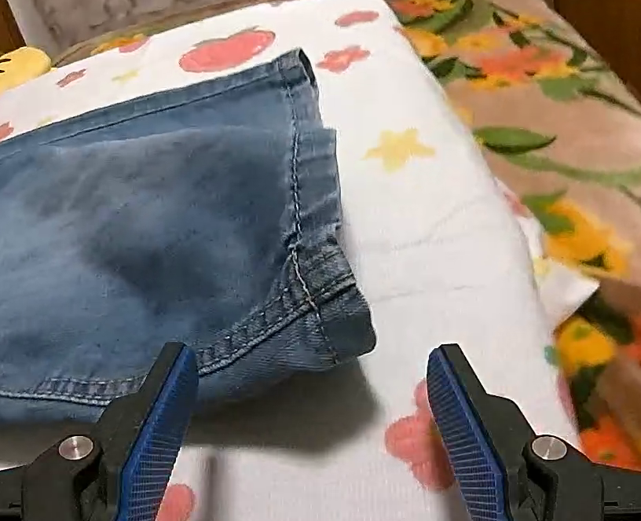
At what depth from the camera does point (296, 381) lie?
148 mm

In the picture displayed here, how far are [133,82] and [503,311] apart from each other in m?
0.31

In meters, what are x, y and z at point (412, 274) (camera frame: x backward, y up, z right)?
(-0.171, -0.005, 0.032)

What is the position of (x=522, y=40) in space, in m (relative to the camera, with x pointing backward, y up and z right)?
(-0.827, 0.424, 0.399)

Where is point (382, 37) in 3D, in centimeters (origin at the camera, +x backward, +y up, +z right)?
(-31.3, 15.5, 4.4)

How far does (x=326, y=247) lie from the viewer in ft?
0.48

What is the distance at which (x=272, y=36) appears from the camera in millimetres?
344

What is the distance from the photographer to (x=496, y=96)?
0.69 meters

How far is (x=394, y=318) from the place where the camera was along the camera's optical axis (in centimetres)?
15.9

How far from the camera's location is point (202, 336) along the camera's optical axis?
0.14 metres

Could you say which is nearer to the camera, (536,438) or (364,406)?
(536,438)

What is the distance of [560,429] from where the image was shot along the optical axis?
0.12 meters

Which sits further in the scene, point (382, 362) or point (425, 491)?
point (382, 362)

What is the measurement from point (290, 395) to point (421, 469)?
46 millimetres

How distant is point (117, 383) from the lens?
140 millimetres

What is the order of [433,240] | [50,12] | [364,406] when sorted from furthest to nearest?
[50,12]
[433,240]
[364,406]

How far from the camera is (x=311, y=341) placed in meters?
0.13

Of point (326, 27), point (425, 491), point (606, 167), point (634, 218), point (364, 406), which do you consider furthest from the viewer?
point (606, 167)

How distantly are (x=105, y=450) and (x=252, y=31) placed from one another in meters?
0.36

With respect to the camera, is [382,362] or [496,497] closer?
[496,497]

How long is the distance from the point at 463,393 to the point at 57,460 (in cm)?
8.0

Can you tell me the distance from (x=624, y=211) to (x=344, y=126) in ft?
1.34

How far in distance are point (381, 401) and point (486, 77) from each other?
0.73 meters
